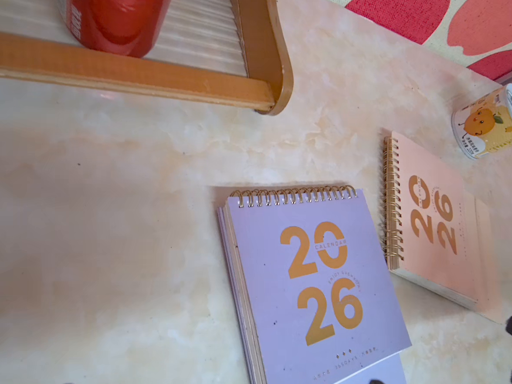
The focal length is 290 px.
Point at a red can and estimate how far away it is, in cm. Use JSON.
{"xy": [113, 8], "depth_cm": 15.7}
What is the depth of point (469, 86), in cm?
49.1
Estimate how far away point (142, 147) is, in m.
0.20
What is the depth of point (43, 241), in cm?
16.1
